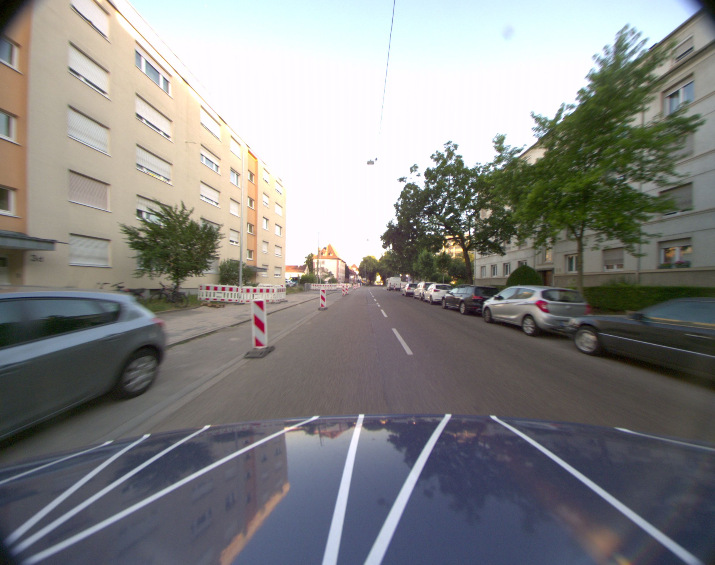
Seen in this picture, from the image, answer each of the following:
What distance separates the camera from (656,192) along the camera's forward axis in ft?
50.7

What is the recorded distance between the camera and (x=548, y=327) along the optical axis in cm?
678

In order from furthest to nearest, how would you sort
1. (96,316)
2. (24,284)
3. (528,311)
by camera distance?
(24,284) → (528,311) → (96,316)

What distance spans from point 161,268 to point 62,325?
1105cm

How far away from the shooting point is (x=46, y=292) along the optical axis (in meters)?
10.6

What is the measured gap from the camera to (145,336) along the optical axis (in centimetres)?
367

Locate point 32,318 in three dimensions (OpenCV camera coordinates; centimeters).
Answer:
(-317, 35, 257)

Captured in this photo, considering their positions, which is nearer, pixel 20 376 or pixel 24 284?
pixel 20 376

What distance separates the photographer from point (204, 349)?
21.3ft

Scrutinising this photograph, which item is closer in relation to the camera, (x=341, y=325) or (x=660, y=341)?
(x=660, y=341)

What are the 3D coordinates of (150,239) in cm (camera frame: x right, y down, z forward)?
(-970, -202, 1227)

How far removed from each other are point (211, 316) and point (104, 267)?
6743 millimetres

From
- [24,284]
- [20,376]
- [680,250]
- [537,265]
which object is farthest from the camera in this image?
[537,265]

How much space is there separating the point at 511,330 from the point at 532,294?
214 cm

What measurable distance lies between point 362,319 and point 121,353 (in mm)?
8761

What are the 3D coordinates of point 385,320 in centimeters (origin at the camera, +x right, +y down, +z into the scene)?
(123, 162, 1092)

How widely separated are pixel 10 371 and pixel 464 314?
40.9 feet

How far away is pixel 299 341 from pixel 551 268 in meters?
26.0

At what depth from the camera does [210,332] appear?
26.6 ft

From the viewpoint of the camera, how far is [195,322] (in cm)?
976

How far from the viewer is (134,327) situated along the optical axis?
3646mm

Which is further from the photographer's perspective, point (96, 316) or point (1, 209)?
point (1, 209)

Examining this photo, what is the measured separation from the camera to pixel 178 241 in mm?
11716
